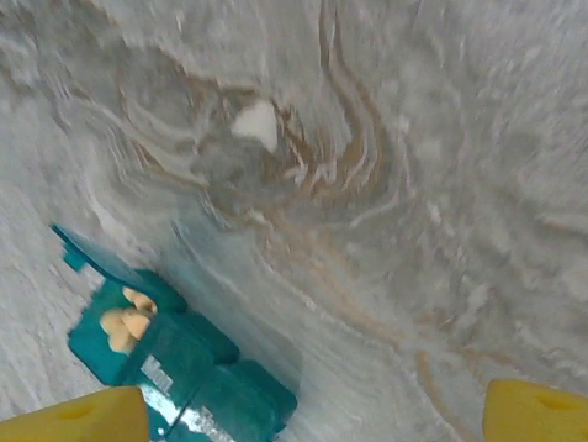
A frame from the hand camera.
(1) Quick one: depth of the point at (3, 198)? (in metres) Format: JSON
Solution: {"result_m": 0.237}
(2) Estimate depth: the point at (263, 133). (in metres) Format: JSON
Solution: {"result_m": 0.192}
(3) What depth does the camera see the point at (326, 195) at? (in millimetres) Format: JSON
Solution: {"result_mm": 180}
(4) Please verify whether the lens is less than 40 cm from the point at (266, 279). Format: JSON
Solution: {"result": true}
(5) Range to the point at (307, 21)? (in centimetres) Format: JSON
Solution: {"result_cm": 19.1}
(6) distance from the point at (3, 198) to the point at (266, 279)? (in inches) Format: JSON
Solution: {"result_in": 5.7}
